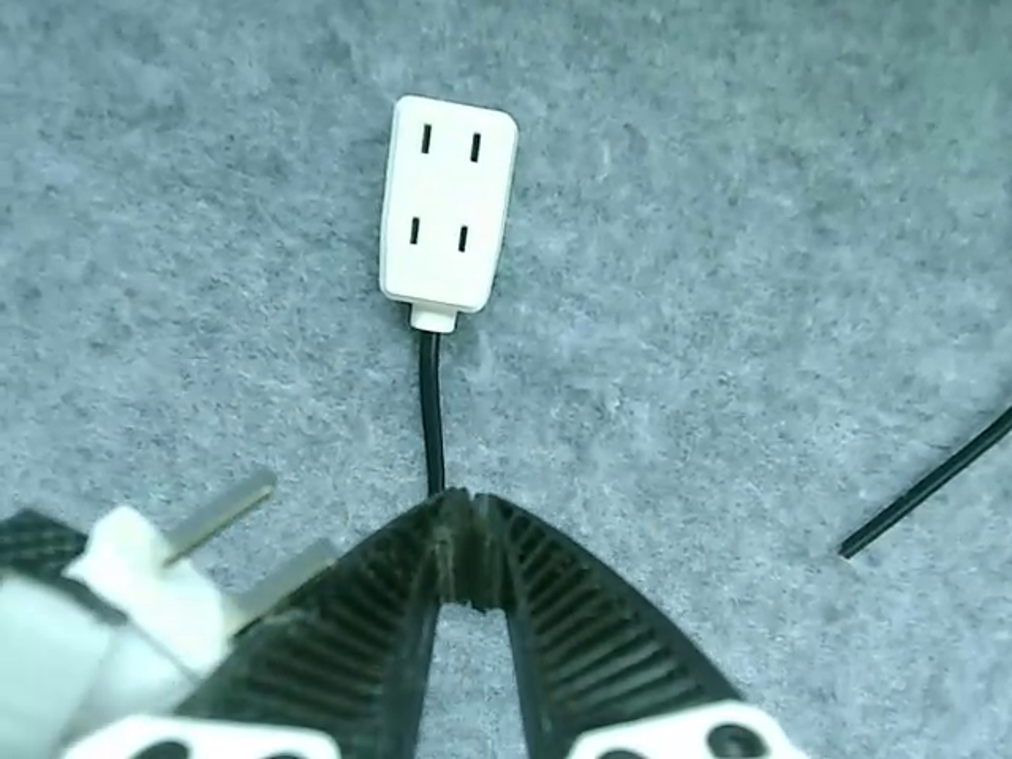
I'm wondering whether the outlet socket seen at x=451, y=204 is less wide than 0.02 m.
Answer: no
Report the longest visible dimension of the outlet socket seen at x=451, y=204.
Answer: approximately 0.058 m
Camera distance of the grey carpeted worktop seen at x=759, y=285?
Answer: approximately 0.198 m
